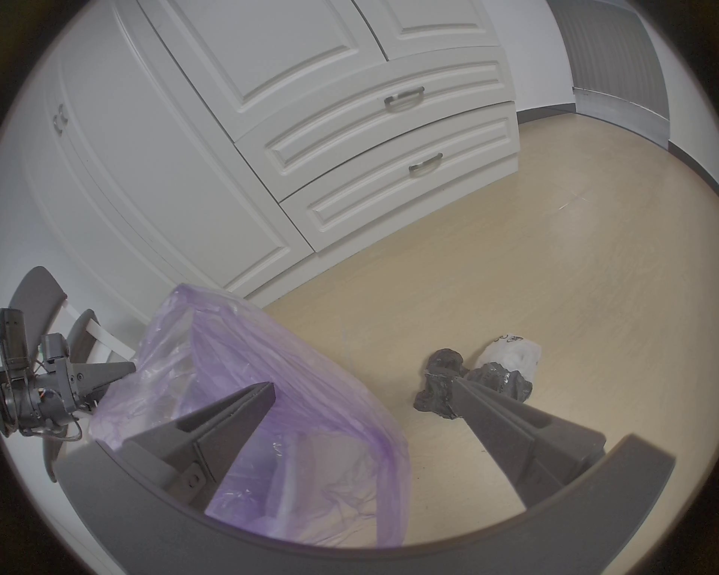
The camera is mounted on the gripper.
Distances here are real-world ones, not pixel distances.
The Euclidean distance from point [388, 407] to point [182, 238] measures 66 cm.
The depth gap between point [366, 337] and the farther point [351, 213] is 11 cm.
The photo places point [364, 203] at a depth of 51 cm.
Subtracting the depth of point [388, 407] from that of point [182, 238] gives 12 cm.
Along the camera's viewing axis, point [240, 283] is 57 cm out.
In the real scene, point [366, 337] and point [364, 203] are separated by 35 cm, point to point.
